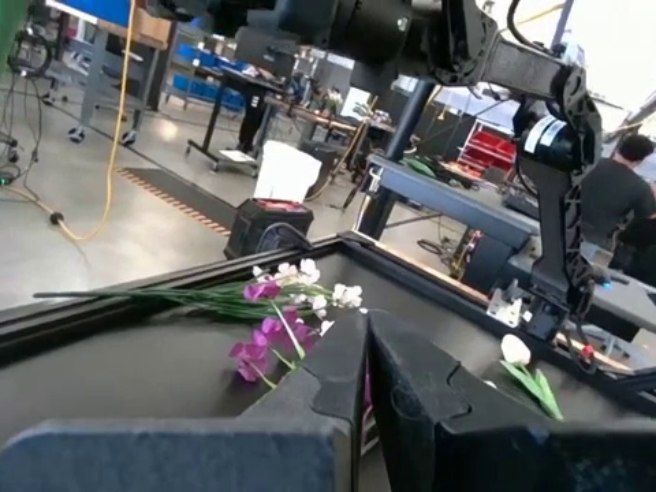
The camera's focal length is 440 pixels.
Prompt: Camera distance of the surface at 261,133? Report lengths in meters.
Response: 5.019

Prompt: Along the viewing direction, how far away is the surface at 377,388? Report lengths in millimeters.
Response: 88

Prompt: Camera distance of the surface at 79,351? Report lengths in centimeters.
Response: 33.5

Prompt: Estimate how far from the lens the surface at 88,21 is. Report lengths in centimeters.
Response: 344.5

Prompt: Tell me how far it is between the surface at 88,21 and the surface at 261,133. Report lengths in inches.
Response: 78.6

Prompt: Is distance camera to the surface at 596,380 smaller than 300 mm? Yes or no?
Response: no

